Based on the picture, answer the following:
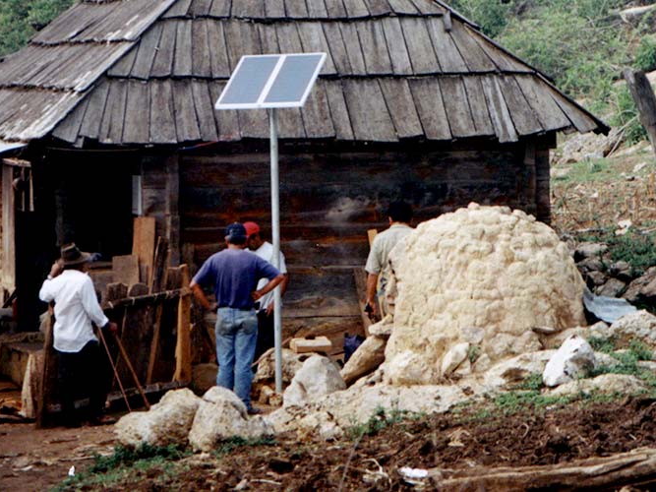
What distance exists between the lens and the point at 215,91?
12874 millimetres

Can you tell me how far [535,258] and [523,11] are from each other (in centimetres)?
2348

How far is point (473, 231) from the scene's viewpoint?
1002 cm

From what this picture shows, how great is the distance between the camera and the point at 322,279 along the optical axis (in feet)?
43.2

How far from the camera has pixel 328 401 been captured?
28.6 ft

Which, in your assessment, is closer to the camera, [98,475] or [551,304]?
[98,475]

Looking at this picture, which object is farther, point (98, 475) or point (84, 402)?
point (84, 402)

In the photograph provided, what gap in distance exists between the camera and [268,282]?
34.5ft

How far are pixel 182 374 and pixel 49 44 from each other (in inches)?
234

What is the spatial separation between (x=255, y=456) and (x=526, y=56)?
21.5 meters

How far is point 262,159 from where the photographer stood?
1291 cm

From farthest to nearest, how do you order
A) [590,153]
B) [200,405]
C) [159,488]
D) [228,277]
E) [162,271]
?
[590,153] → [162,271] → [228,277] → [200,405] → [159,488]

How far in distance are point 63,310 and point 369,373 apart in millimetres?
2620

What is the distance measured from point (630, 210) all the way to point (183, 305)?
1013 centimetres

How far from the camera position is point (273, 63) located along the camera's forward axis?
1036cm

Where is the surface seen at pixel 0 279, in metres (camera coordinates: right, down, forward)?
(-3.96, 0.41, 14.88)

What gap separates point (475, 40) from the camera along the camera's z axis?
13771mm

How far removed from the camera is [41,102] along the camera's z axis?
13.0m

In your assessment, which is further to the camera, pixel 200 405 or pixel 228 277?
pixel 228 277

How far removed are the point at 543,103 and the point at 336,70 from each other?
2.24 meters

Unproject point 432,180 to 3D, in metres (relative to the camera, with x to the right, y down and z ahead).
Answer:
(1.12, -0.71, 13.30)

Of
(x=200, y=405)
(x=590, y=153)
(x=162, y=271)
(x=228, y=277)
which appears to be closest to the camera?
(x=200, y=405)

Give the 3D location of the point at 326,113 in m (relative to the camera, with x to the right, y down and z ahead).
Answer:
(-0.02, -1.37, 12.77)
